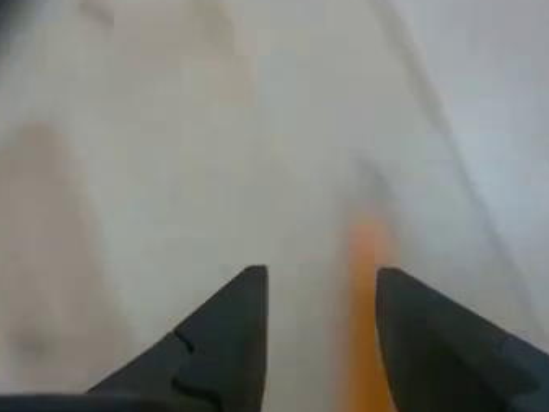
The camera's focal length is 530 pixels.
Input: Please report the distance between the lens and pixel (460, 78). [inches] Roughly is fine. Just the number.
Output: 5
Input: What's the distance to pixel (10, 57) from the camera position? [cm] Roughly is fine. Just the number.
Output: 15
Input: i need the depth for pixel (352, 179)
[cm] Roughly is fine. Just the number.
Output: 13
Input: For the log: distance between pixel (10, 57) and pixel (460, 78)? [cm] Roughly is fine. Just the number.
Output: 13
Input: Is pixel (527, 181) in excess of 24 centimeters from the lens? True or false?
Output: False.
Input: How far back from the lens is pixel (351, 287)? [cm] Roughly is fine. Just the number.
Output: 13
